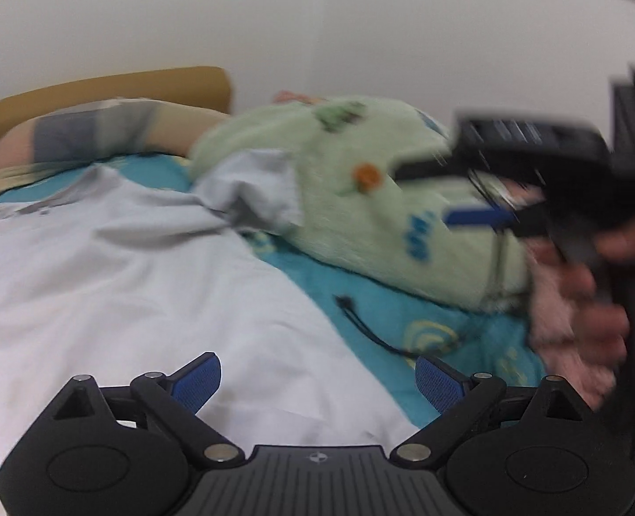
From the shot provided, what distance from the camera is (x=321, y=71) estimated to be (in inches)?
45.94

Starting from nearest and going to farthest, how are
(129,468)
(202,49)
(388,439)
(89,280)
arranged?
1. (129,468)
2. (388,439)
3. (89,280)
4. (202,49)

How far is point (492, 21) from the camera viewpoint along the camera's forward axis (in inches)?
23.31

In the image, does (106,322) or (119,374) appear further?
(106,322)

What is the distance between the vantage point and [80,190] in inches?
16.55

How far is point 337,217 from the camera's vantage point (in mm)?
438

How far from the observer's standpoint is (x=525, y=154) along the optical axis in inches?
5.39

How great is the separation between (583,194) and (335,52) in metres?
1.20

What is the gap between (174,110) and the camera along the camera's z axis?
66.5 centimetres

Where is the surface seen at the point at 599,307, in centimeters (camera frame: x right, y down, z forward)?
(15.5, 2.4, 12.9)

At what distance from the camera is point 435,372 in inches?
4.49

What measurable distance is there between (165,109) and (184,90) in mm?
319

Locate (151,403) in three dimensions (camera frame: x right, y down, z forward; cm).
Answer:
(-4.5, 3.8, 7.3)

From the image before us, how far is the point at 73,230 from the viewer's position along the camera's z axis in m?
0.33

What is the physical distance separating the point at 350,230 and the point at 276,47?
3.440 feet

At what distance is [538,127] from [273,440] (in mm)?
246

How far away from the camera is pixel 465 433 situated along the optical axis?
0.06 metres

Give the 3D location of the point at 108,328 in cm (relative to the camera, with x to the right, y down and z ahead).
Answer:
(-16.7, 5.4, 22.1)

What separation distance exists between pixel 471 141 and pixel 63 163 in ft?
2.40

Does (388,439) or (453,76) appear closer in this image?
(388,439)

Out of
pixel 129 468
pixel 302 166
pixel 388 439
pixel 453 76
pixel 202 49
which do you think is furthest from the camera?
pixel 202 49

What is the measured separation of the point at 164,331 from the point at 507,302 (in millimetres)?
399

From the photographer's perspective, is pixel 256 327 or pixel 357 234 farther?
pixel 357 234
